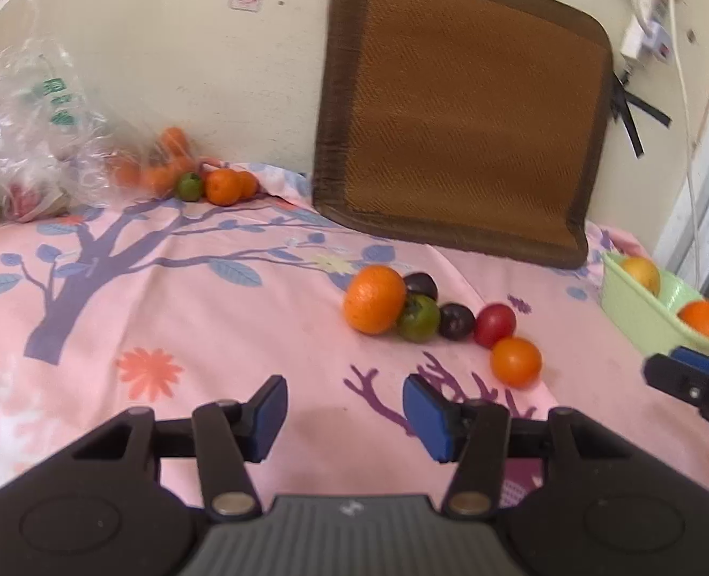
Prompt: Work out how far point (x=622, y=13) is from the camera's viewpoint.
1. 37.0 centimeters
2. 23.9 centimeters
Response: 1

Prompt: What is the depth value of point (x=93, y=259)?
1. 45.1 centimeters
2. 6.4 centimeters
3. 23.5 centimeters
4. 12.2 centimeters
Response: 3

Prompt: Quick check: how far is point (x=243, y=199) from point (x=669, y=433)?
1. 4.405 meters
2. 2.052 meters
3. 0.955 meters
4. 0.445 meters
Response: 4

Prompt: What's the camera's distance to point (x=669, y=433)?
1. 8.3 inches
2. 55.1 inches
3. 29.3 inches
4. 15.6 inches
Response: 1

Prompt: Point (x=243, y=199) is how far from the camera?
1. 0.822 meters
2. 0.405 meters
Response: 2

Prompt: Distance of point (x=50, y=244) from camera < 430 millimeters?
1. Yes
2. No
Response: 1

